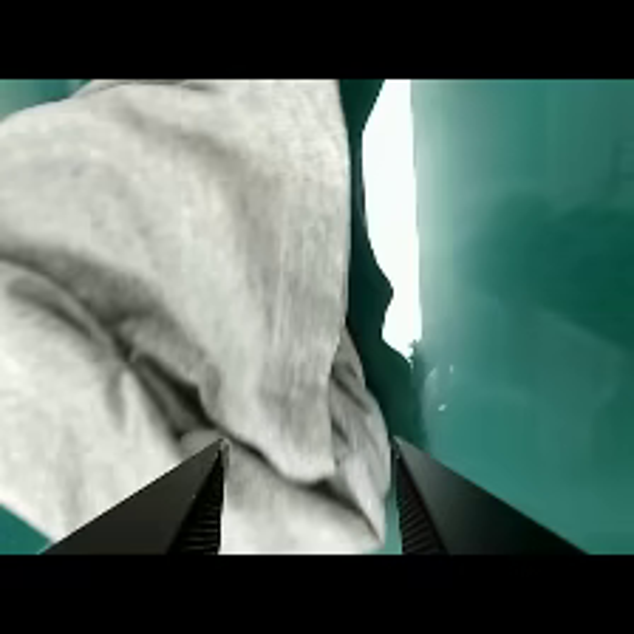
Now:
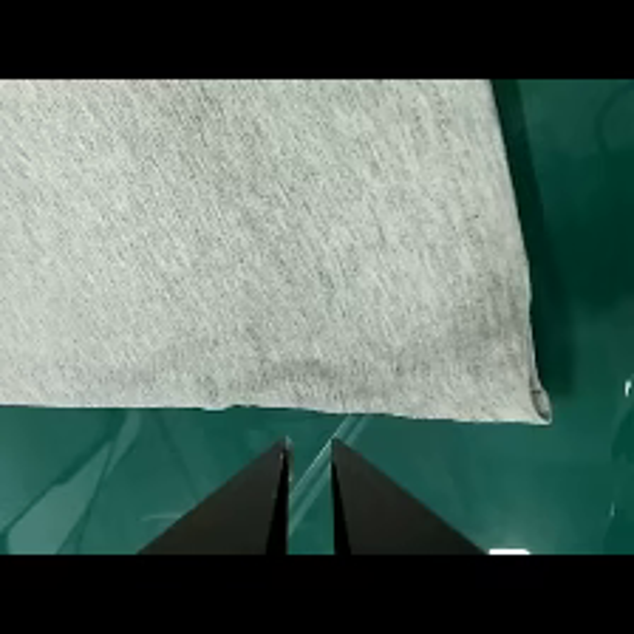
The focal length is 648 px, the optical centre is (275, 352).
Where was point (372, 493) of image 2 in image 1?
on the gripper
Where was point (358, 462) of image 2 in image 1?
on the gripper
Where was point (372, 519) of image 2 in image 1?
on the gripper
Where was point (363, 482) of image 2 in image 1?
on the gripper
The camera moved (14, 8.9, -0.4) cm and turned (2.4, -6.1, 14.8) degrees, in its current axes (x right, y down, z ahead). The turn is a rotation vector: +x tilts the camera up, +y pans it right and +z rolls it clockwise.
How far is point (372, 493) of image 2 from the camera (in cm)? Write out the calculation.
Same point in image 1: it moves with the camera, so can't triangulate
Depth by eye ≈ 15.3 cm
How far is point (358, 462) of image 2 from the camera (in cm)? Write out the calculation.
Same point in image 1: it moves with the camera, so can't triangulate
Depth by eye ≈ 17.3 cm
